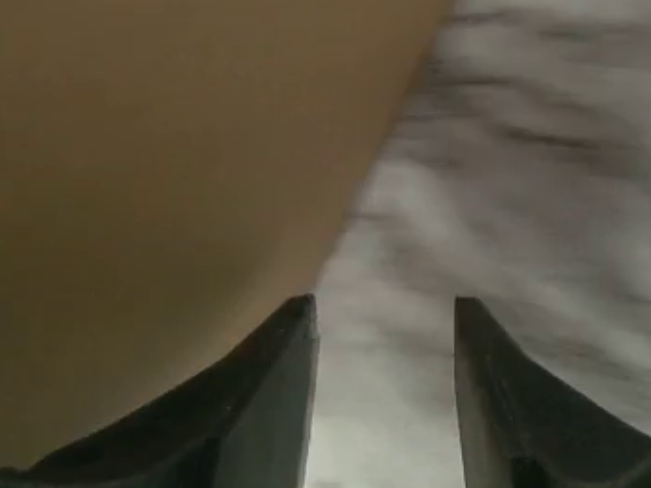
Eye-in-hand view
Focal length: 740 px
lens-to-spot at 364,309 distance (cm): 21.6
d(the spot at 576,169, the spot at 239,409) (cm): 10.7
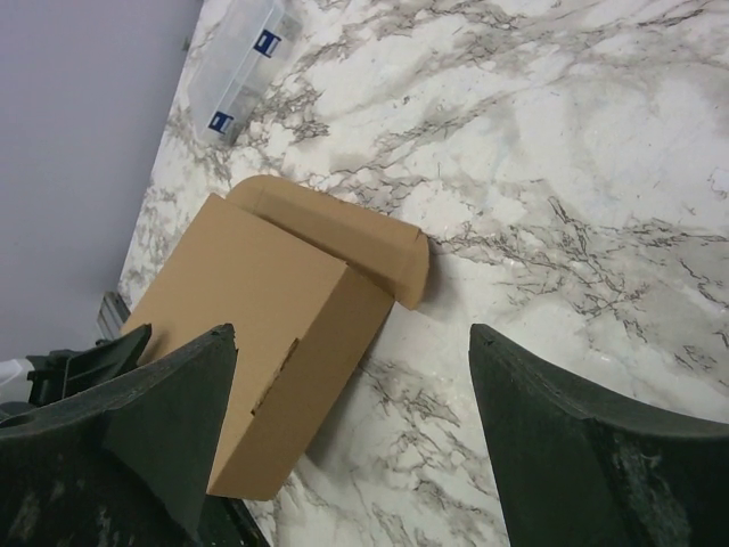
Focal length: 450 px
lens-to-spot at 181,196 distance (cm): 72.4
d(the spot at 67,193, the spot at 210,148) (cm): 37.6
